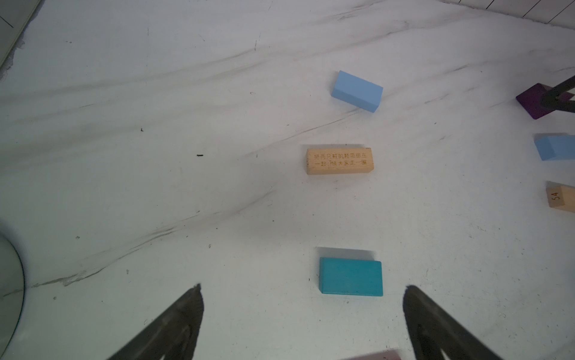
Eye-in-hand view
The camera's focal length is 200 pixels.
Moving forward 3 cm along where it's aimed, does the hand stay short of the teal block?
Answer:
Yes
Looking at the image, how far left or right of the fingertips is the teal block (cm)?
Answer:
Right: 5.5 cm
